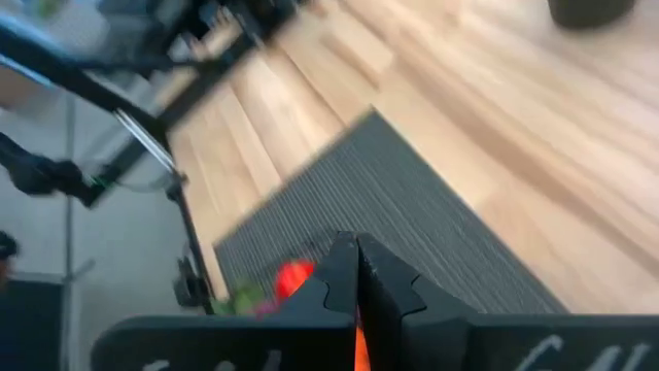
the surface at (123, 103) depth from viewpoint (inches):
27.6
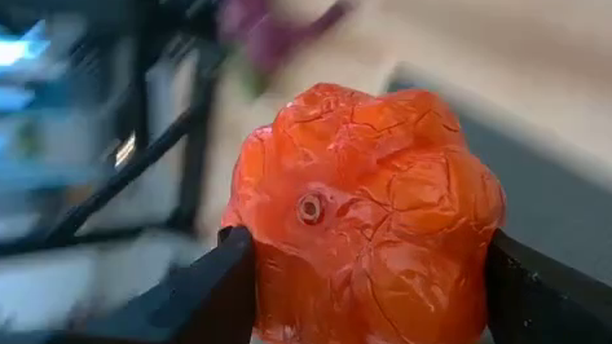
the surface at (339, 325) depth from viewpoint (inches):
3.4
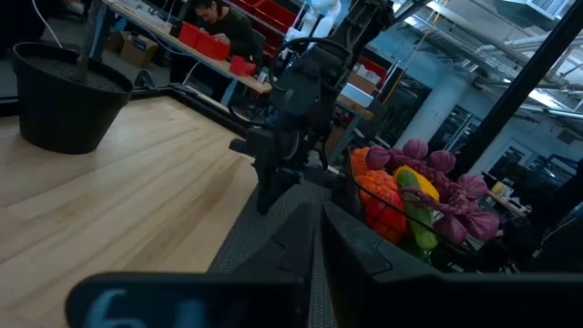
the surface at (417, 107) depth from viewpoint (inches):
178.2
